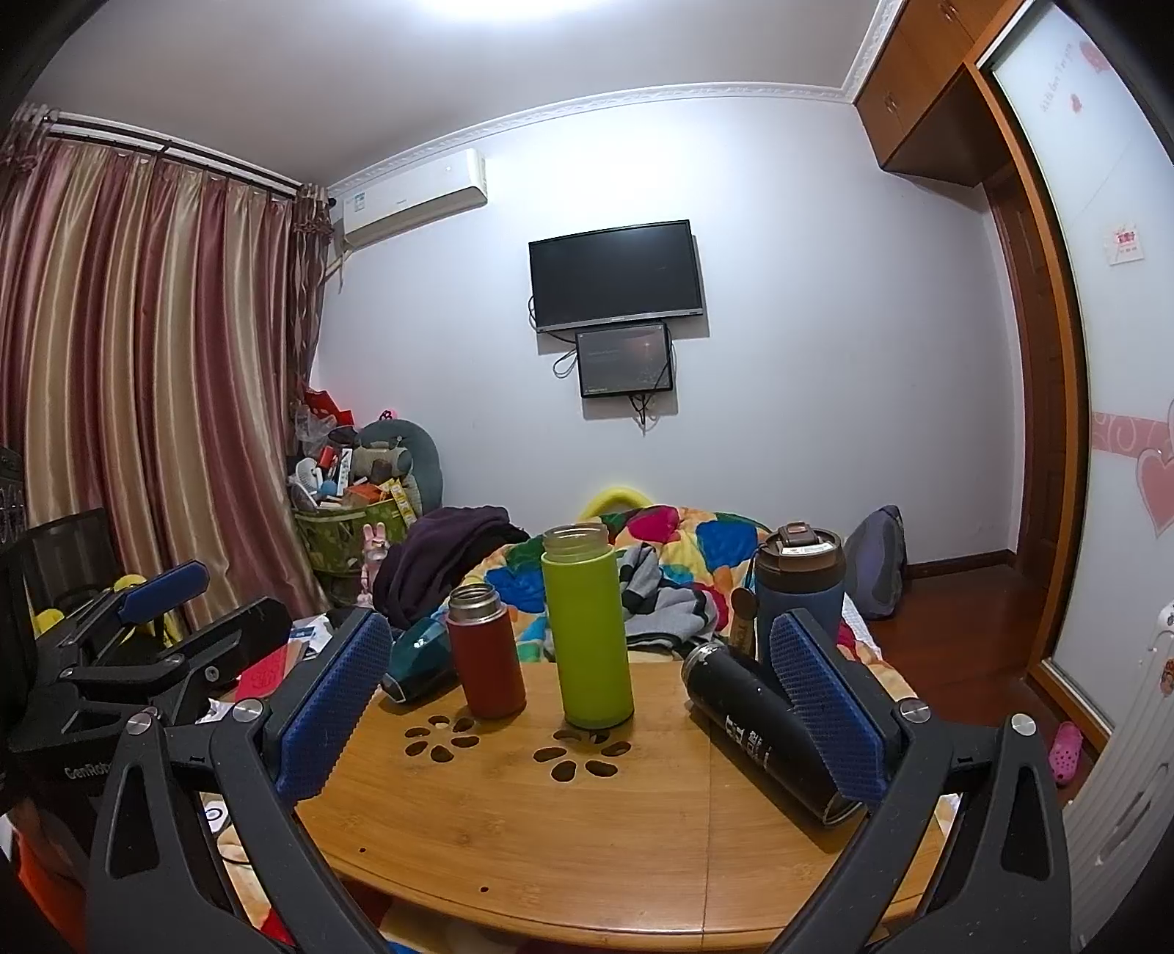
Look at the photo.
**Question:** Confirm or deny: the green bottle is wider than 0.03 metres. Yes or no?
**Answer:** Yes.

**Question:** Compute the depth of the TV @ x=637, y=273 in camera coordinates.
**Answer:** That's 1.790 metres.

